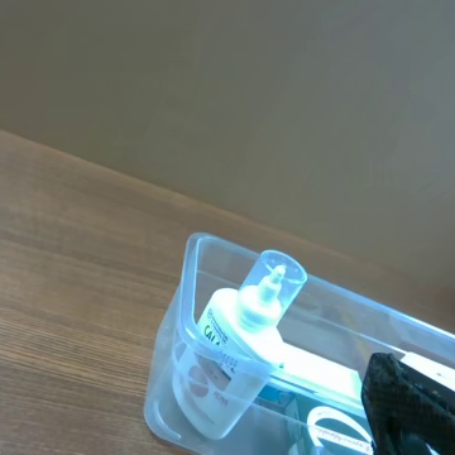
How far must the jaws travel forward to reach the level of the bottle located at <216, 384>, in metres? 0.101 m
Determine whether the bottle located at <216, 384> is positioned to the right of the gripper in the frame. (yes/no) yes
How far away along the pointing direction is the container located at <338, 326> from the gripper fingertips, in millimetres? 217 mm
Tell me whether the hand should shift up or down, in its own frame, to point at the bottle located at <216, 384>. down
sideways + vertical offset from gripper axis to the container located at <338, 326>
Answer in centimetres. right: 15.0 cm, down: 16.6 cm
